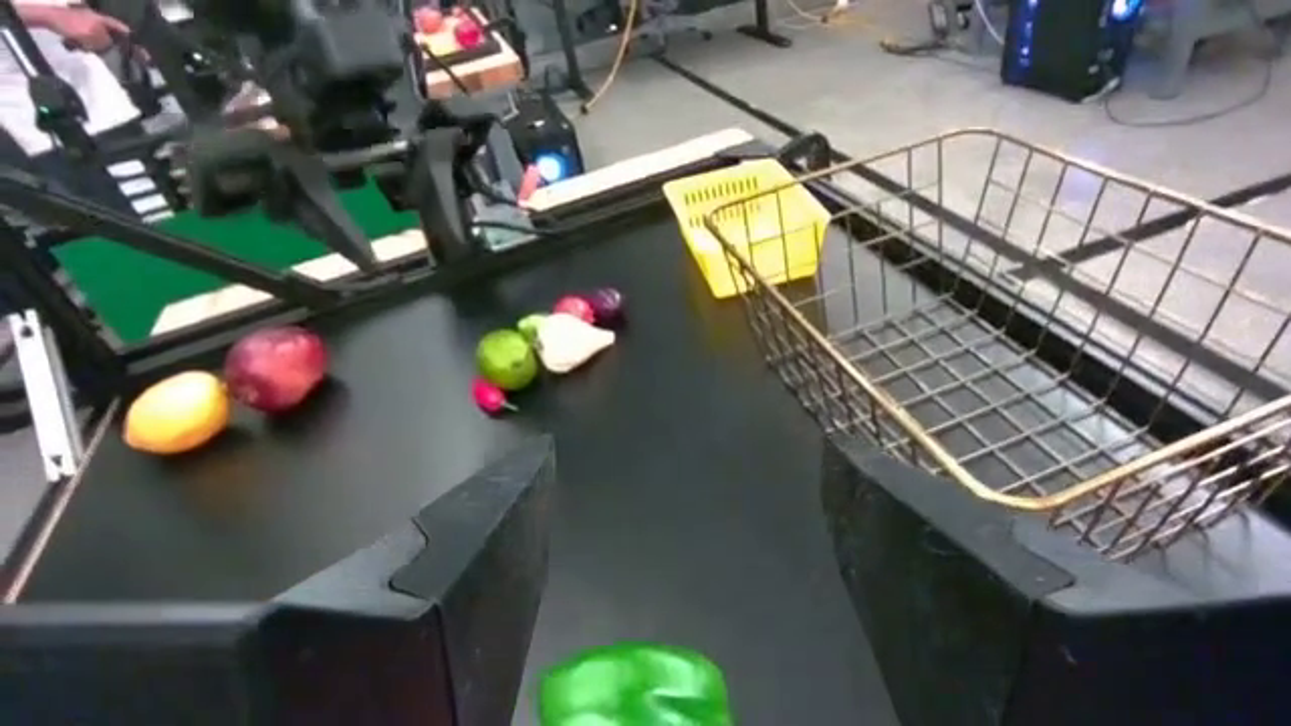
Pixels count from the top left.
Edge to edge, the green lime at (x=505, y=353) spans 0.043 m.
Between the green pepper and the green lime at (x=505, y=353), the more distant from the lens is the green lime.
